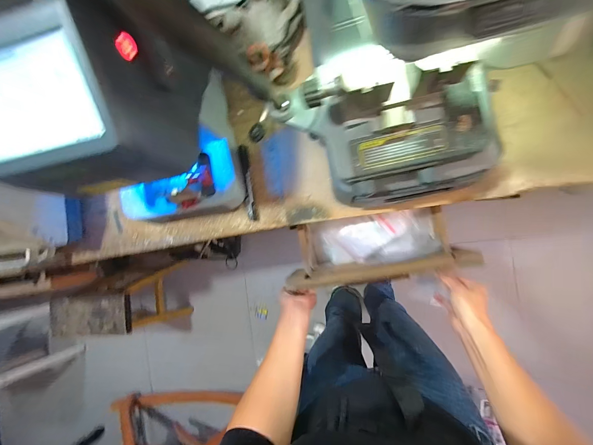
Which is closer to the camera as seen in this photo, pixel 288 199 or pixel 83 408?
pixel 288 199

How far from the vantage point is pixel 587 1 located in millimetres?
361

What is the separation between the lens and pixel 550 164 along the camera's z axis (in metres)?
0.41

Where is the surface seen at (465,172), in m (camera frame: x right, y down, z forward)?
(0.231, -0.068, 0.354)

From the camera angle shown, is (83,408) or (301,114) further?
(83,408)

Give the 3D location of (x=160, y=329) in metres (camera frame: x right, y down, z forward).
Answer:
(-0.673, 0.529, 1.289)

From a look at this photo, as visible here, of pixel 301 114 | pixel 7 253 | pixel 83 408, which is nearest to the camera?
pixel 301 114

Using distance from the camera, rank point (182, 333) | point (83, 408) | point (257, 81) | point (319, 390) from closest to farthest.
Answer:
point (257, 81) < point (319, 390) < point (182, 333) < point (83, 408)

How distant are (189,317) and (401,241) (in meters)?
1.16

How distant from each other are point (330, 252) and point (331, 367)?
228mm

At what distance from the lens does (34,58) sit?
0.31 metres

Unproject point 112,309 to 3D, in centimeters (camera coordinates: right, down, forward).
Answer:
(-63.0, 29.9, 88.9)

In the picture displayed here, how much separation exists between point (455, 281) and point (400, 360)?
0.621 ft

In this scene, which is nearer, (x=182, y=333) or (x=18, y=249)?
(x=18, y=249)

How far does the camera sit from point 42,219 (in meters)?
0.44

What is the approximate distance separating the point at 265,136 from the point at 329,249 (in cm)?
27.5

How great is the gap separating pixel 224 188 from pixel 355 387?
1.271 feet

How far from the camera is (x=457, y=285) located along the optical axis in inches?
16.49

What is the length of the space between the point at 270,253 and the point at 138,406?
1.04 m

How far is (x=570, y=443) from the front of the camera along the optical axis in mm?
259

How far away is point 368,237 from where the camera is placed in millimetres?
532

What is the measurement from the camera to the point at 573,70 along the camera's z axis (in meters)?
0.40

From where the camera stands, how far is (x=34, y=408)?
1.30 m
